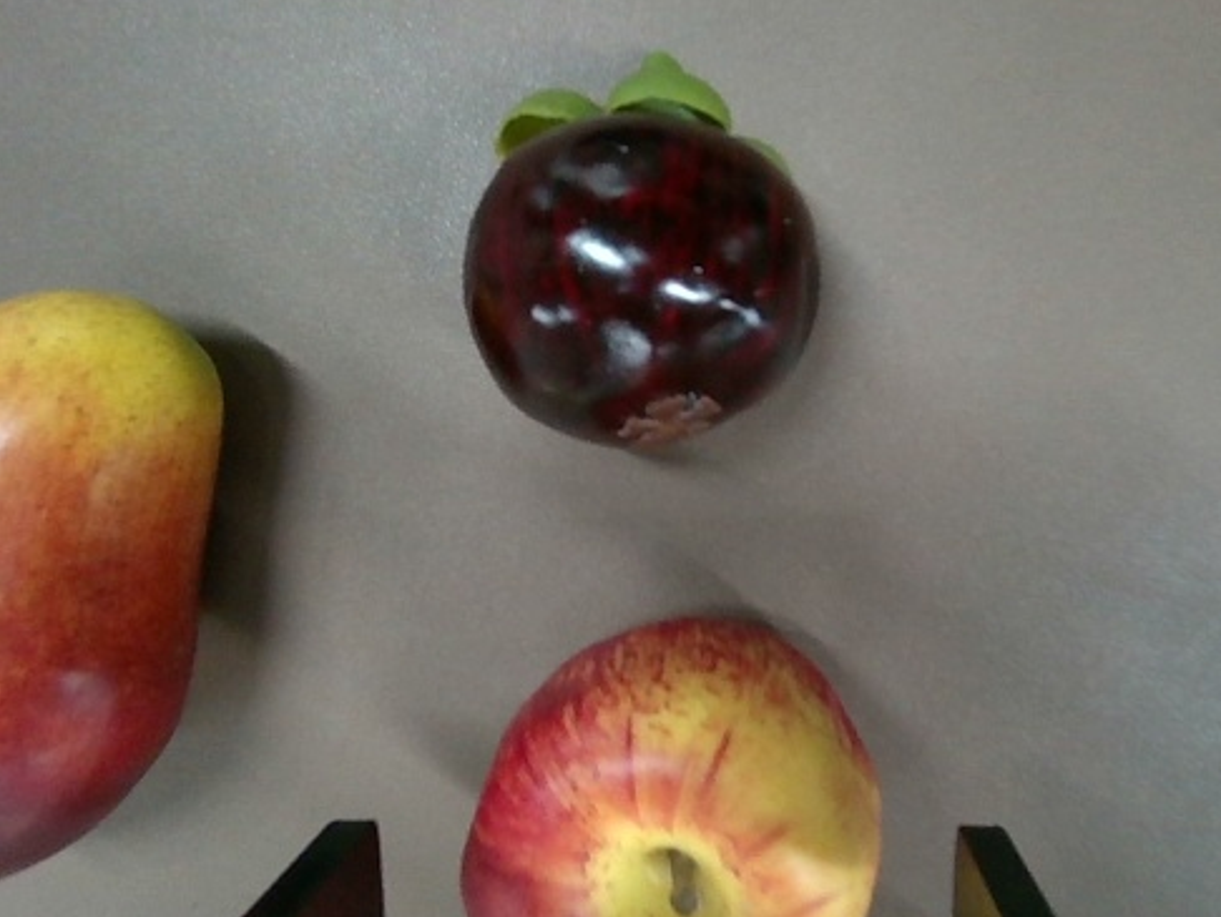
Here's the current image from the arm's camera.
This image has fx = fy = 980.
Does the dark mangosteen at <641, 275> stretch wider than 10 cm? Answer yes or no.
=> no
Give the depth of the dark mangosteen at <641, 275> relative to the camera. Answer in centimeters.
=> ~14.9 cm
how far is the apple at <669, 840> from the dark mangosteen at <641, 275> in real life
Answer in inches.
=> ~3.4 in
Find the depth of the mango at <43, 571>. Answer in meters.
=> ~0.163 m
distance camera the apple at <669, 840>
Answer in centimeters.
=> ~15.1 cm
